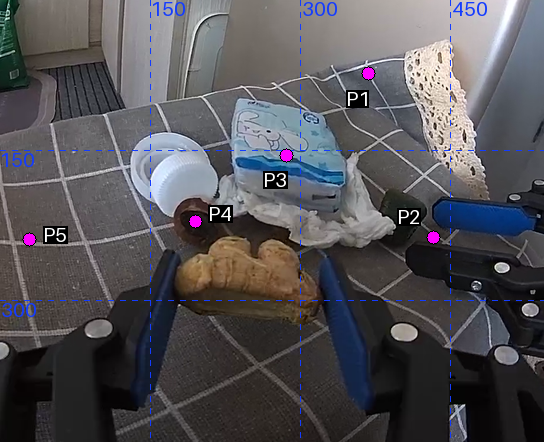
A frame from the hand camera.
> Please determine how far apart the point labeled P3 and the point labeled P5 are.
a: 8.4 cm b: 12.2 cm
b
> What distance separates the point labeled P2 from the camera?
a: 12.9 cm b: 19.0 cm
b
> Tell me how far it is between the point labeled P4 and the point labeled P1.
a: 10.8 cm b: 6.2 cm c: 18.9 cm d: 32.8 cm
c
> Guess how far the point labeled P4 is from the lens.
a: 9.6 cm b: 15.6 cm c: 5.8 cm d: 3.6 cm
b
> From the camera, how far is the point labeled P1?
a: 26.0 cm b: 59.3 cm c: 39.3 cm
a
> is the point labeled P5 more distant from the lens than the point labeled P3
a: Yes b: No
b
